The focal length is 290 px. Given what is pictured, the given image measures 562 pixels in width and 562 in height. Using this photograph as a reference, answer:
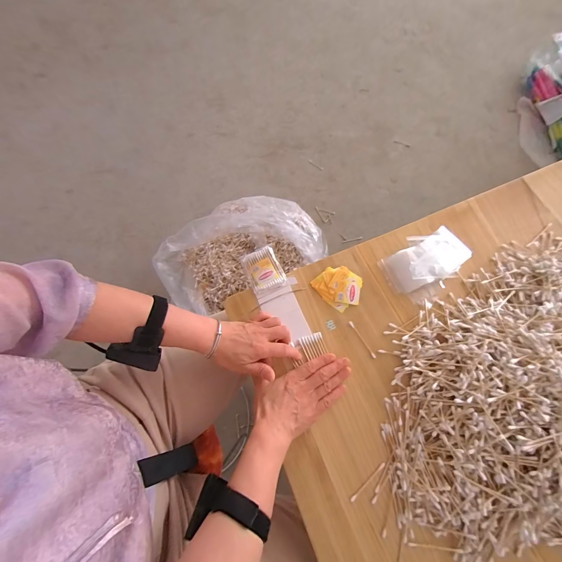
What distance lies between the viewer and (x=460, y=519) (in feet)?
1.186

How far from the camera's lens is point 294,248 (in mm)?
877

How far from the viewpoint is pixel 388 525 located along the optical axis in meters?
0.376

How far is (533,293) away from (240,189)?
94.8 cm

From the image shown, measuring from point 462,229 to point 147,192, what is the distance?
111.6cm

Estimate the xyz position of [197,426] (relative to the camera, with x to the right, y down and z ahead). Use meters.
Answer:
(-0.133, 0.232, 0.457)

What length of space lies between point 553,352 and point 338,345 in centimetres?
28.4

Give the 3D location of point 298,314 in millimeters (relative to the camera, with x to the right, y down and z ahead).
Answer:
(29, 56, 472)

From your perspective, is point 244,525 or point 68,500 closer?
point 68,500

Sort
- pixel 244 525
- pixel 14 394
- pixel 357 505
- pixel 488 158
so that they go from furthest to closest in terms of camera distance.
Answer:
pixel 488 158, pixel 357 505, pixel 244 525, pixel 14 394

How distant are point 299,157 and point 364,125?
320 millimetres

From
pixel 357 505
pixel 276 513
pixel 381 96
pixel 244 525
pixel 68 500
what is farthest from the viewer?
pixel 381 96

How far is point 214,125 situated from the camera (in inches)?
46.53

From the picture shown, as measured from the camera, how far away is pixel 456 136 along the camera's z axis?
1115 mm

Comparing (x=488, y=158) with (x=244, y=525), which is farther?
(x=488, y=158)

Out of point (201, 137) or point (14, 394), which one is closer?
point (14, 394)

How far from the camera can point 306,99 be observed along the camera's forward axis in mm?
1207

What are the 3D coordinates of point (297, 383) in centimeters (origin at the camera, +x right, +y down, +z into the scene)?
(2.5, 15.0, 41.7)

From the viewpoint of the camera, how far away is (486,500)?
0.357 metres

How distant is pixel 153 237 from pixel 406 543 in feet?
3.542

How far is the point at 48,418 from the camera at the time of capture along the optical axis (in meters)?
0.231

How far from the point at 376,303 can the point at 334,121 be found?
1005mm

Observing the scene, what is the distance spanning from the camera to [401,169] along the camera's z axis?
43.05 inches
